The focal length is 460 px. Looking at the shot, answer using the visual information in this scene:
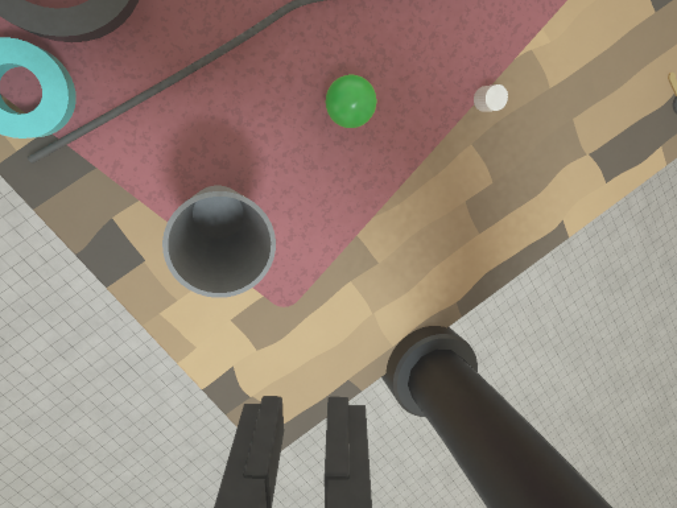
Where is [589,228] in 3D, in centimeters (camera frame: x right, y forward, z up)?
(83.6, 154.9, 8.4)

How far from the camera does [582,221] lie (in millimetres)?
473

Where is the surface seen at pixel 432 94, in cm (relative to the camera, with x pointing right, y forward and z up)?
(8.0, 39.5, 13.7)

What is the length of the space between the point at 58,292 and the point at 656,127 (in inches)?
50.05

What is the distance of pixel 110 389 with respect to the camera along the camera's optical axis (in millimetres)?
1275

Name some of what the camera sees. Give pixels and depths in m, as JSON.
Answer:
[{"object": "ball", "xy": [350, 100], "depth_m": 0.341}, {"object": "cap", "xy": [490, 98], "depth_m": 0.389}, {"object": "cup", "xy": [219, 243], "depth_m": 0.367}]

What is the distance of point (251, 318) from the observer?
409mm

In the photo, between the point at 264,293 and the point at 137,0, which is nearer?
the point at 137,0

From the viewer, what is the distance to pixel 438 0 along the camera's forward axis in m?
0.376

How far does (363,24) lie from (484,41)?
0.110 metres

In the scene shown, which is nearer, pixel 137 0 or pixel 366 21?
pixel 137 0

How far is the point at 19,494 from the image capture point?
4.220 ft

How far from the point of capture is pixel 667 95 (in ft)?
1.508

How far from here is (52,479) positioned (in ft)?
4.264

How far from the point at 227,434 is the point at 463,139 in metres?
1.264

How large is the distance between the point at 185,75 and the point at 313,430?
1334 millimetres

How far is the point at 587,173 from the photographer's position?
1.508 ft
